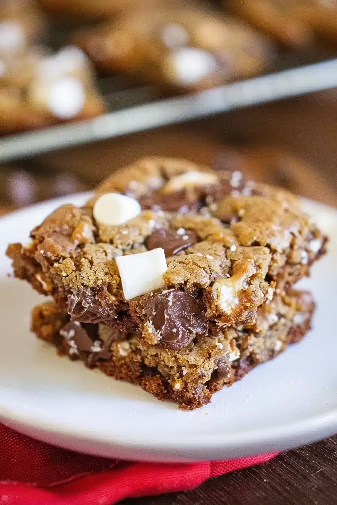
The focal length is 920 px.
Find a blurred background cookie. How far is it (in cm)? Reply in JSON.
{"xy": [177, 46], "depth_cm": 38.6}
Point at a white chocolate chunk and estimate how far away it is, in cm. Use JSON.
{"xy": [190, 180], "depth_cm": 23.4}
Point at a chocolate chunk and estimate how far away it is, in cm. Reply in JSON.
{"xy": [176, 318], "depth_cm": 19.3}
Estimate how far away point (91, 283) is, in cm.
19.8
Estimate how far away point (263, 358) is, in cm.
21.1
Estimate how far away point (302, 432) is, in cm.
18.4
